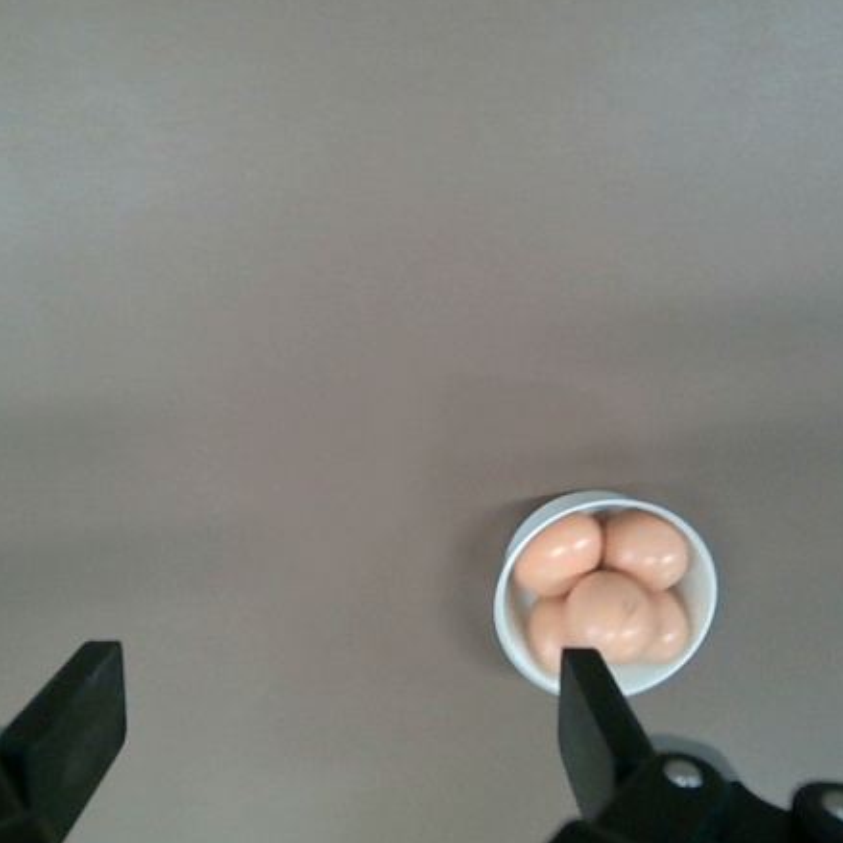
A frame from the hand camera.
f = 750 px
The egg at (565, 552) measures 3.3 cm across.
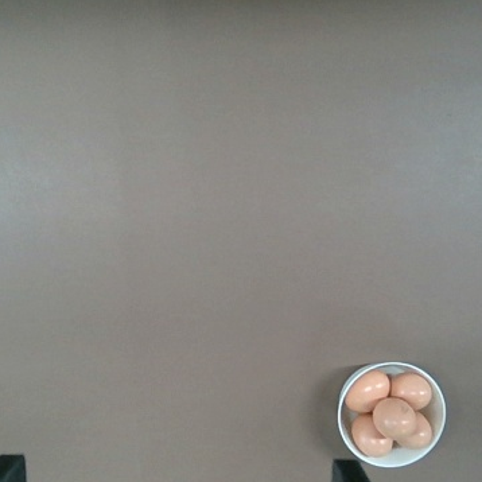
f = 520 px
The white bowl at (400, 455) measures 11.6 cm across.
